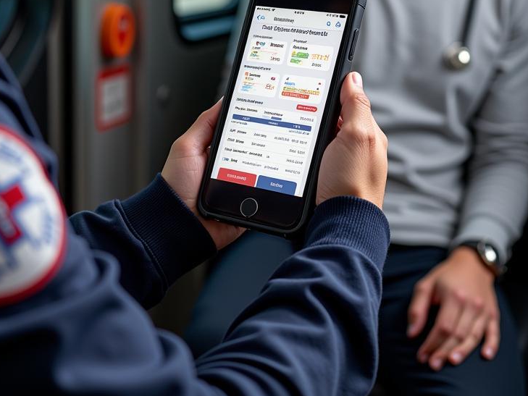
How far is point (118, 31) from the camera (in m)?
2.135
